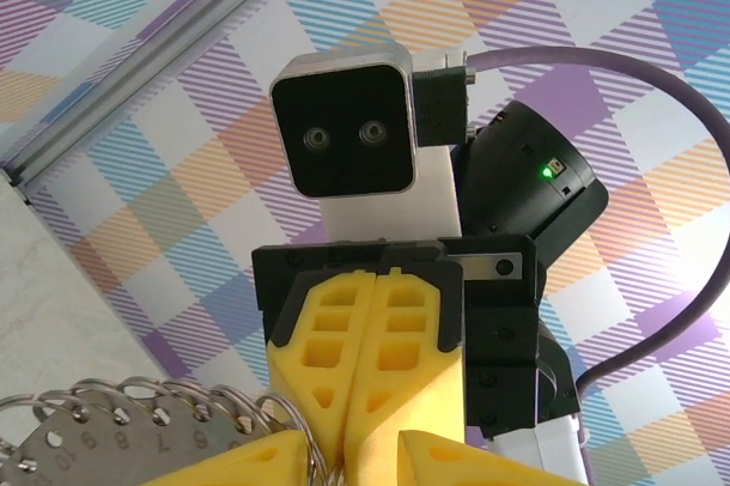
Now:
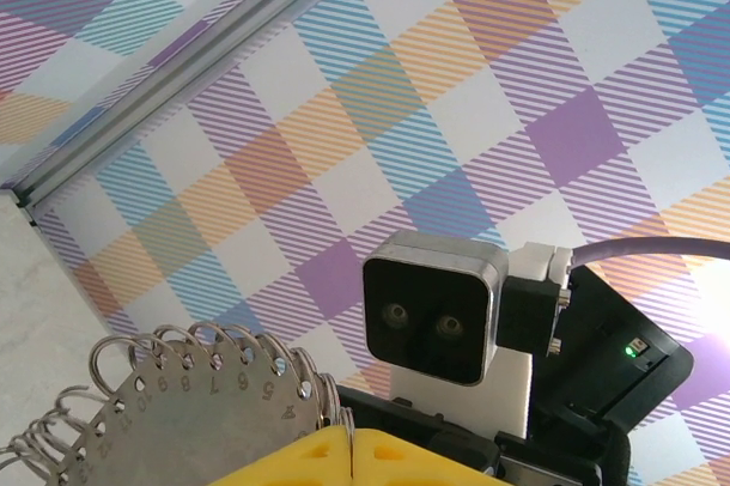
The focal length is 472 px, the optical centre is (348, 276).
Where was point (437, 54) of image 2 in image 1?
[427, 22]
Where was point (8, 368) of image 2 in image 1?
[19, 345]
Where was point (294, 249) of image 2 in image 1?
[290, 221]
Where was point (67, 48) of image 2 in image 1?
[56, 23]
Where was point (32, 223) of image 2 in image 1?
[27, 201]
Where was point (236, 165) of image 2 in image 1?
[229, 139]
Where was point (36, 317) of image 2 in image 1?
[40, 295]
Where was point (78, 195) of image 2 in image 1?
[70, 172]
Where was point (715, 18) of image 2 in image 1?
out of view
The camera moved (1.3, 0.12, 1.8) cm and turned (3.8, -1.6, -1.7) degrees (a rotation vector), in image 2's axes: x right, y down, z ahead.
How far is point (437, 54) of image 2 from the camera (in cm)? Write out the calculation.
Match in image 1: (427, 22)
Lens distortion: small
Corrected for the turn = (427, 22) rotated by (-3.8, 1.6, 1.7) degrees = (445, 62)
Shift in x = 445 - 437 = 8 px, too small to triangulate
Depth by eye ~ 57.0 cm
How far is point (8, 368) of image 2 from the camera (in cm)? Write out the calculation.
Match in image 1: (19, 345)
Lens distortion: small
Corrected for the turn = (19, 345) rotated by (-3.8, 1.6, 1.7) degrees = (32, 366)
Shift in x = 32 - 8 = 24 px
Pixels from centre = 32 - 348 = -316 px
Depth = (focal length * move right - pixels from centre * move ahead) / shift = (472 * 1.3 - (-316) * 1.8) / 24 = (613.6 - (-568.8)) / 24 = 1182.4 / 24 = 49.3 cm
